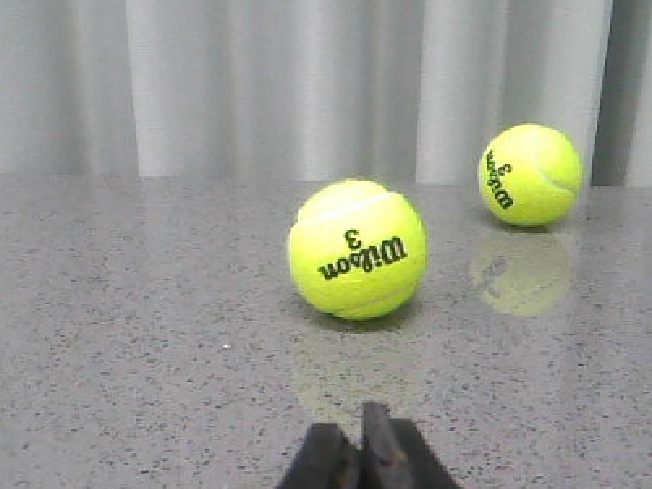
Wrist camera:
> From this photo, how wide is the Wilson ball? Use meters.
Roughly 0.07 metres.
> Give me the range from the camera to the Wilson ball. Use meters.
Roughly 0.37 metres.
